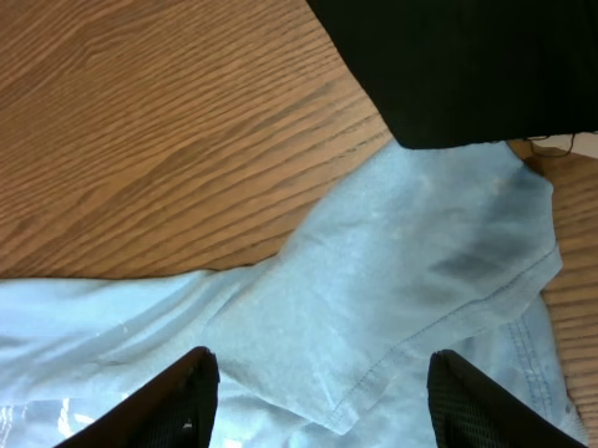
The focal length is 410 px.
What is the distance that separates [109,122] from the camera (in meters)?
0.285

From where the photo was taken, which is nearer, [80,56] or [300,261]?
[300,261]

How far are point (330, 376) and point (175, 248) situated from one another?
13.5cm

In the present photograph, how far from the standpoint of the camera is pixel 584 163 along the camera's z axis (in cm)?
18.8

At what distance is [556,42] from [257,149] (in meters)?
0.183

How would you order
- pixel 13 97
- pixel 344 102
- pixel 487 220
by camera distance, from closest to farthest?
pixel 487 220 < pixel 344 102 < pixel 13 97

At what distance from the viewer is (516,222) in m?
0.199

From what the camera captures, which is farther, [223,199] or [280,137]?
[223,199]

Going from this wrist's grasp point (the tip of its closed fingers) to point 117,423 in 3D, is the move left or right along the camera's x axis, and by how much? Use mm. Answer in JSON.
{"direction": "left", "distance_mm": 32}

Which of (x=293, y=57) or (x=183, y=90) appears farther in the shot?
(x=183, y=90)

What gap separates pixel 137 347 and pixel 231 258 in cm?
11.4

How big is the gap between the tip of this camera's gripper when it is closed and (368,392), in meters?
0.172

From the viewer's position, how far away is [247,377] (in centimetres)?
27.1

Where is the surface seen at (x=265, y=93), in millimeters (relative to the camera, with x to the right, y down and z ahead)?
(-19, -77, 241)

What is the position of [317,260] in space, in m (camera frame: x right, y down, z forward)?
(0.011, 0.022, 0.242)

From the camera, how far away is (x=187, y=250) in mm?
281

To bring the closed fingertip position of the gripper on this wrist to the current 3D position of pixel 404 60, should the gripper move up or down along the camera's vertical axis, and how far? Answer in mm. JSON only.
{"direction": "up", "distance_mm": 83}

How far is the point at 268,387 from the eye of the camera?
0.875ft

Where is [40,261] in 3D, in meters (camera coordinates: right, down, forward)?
(-0.207, 0.030, 0.334)

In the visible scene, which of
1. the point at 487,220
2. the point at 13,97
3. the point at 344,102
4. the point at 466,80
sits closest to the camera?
the point at 466,80

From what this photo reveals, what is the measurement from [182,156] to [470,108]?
0.202 m

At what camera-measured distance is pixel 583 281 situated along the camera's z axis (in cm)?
19.7

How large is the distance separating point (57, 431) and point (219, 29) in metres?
0.360

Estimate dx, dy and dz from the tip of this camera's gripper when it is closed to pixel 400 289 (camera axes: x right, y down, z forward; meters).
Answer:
(0.053, 0.003, 0.132)

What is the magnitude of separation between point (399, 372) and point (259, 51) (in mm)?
208

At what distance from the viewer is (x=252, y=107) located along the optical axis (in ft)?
0.804

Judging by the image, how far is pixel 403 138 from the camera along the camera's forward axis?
14.5 cm
